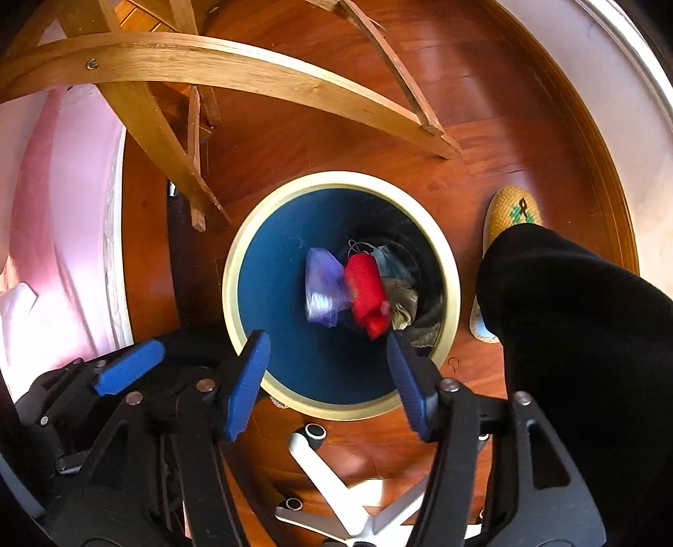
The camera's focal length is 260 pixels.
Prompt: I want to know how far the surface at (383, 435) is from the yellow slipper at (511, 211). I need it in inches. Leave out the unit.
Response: 21

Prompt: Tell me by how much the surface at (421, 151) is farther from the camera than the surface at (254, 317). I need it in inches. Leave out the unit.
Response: 6

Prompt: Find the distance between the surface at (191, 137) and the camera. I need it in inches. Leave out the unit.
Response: 18

